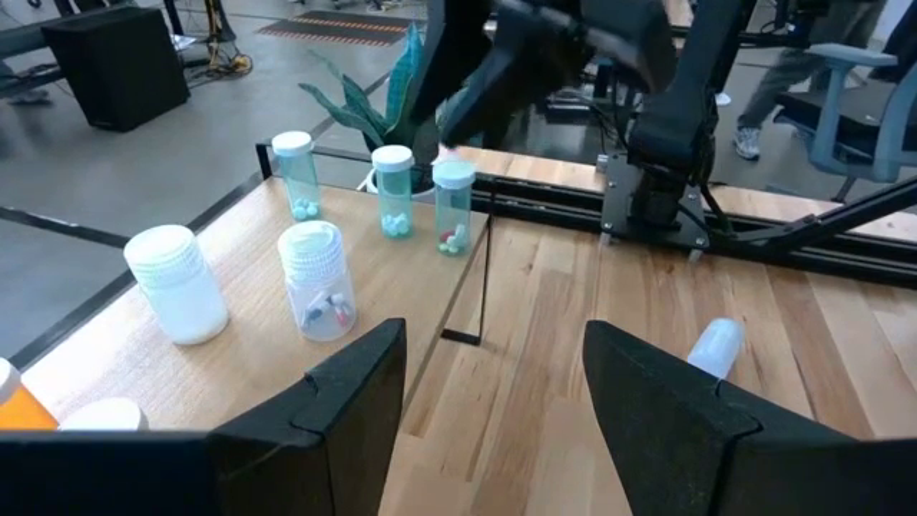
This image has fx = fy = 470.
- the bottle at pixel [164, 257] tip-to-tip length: 0.065 m
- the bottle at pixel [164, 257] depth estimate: 0.231 m
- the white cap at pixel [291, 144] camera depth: 0.323 m
